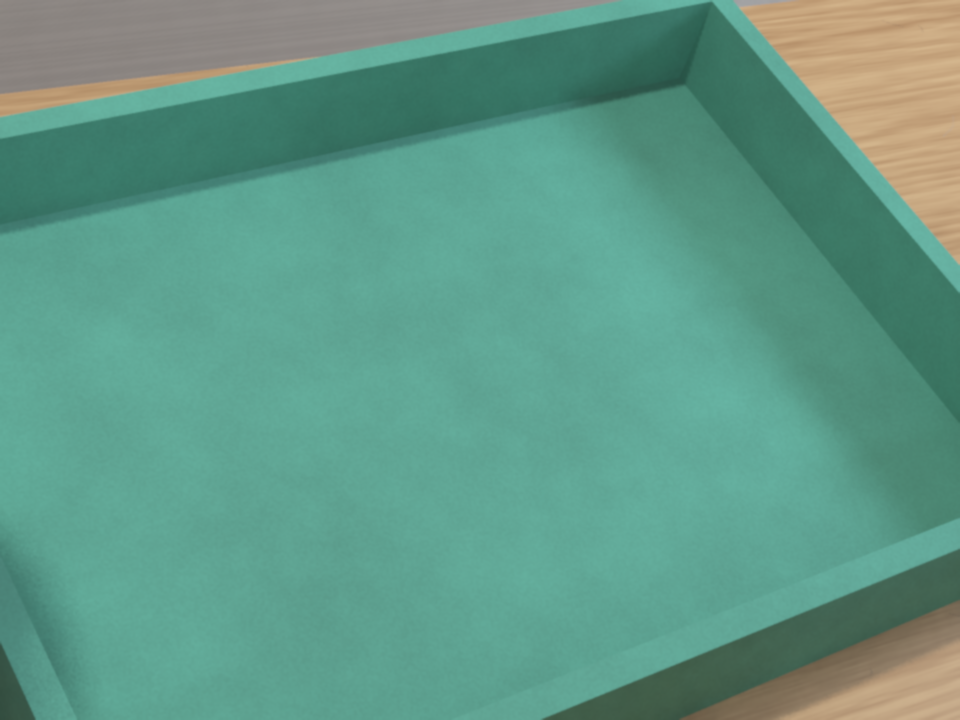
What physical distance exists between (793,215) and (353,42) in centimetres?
26.2

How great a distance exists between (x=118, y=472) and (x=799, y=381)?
0.174 meters

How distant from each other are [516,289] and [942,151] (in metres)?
0.159

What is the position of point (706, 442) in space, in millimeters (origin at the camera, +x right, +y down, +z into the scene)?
(55, 20, 455)

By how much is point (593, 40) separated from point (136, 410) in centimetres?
17.0

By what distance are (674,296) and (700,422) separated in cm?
4.1

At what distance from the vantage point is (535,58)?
19.76 inches

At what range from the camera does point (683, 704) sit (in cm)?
39.9

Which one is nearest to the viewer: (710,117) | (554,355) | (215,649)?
(215,649)

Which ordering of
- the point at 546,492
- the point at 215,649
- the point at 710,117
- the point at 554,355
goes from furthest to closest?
the point at 710,117 → the point at 554,355 → the point at 546,492 → the point at 215,649

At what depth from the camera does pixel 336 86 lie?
0.469 m

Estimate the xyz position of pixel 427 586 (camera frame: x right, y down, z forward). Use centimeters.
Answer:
(-1.1, 4.9, 40.8)

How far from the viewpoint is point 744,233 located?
508 millimetres

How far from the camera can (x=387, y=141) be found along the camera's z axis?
0.496m

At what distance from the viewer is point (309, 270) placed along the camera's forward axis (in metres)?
0.460

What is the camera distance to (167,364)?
1.412 ft

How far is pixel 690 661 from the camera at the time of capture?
1.245 feet

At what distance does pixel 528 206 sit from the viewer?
494 millimetres

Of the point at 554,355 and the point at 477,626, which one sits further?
the point at 554,355

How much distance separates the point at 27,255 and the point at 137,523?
0.079m

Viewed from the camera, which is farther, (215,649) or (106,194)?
(106,194)

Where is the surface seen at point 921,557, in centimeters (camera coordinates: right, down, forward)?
(9.6, 4.3, 41.0)

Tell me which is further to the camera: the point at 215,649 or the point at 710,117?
the point at 710,117
